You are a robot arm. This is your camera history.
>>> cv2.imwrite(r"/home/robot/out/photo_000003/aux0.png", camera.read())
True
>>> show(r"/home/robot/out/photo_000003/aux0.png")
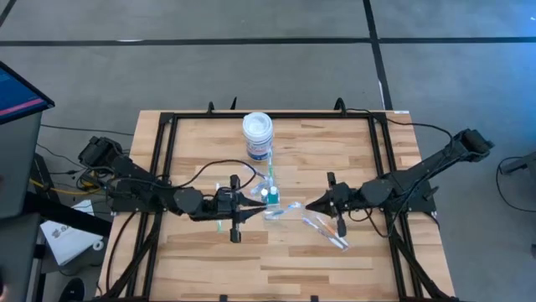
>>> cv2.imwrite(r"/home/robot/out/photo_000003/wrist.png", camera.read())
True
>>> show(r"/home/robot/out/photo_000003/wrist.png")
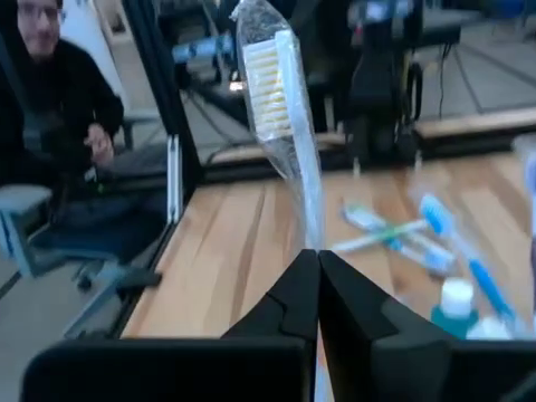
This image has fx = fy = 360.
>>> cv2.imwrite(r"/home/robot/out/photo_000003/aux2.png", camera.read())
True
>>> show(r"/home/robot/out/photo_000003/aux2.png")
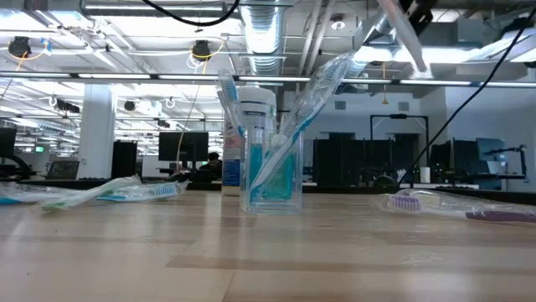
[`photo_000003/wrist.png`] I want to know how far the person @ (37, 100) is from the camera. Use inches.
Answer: 26 in
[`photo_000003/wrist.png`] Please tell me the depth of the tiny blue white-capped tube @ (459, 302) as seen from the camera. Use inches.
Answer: 10 in
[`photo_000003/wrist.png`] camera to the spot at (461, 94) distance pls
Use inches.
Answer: 126 in
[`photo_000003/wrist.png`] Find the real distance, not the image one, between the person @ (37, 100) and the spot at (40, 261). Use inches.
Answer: 32 in
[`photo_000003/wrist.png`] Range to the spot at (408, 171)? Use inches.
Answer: 24 in
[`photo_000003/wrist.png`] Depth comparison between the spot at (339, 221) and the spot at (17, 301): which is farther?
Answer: the spot at (17, 301)
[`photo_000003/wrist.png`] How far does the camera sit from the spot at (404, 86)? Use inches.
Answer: 23 in
